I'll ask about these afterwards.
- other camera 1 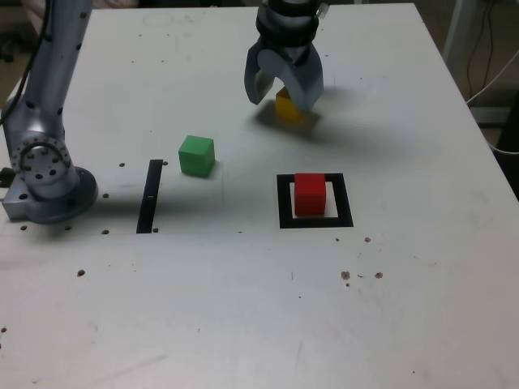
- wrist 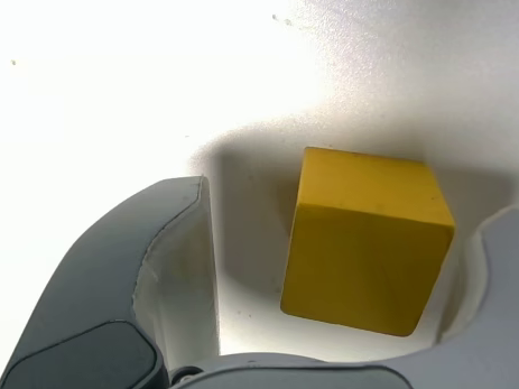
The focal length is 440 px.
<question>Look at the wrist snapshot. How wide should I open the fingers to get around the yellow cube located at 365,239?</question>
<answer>3.9cm.</answer>
